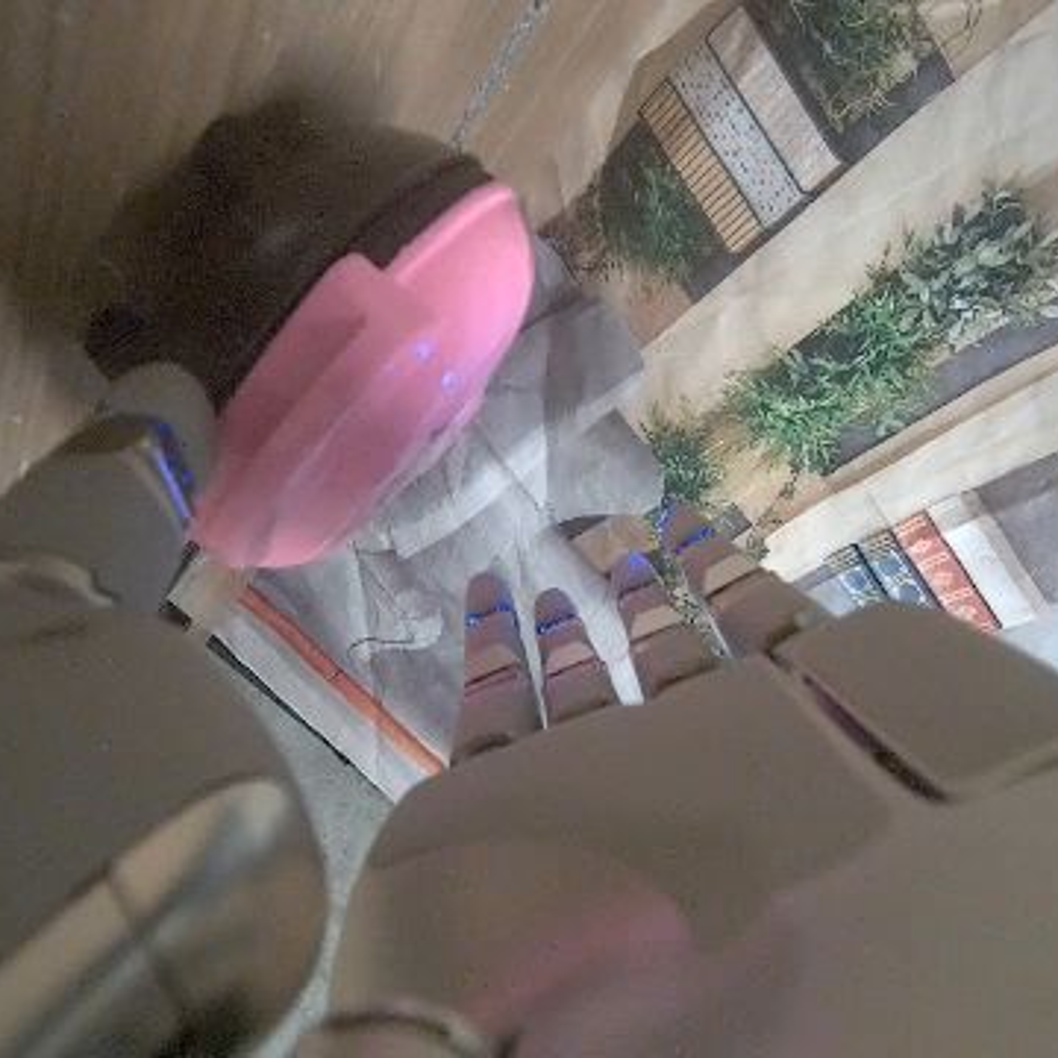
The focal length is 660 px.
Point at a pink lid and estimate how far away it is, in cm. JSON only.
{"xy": [357, 398], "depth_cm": 12.5}
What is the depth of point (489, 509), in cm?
72.8
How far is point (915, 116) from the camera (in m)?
0.443
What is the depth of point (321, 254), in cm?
13.2
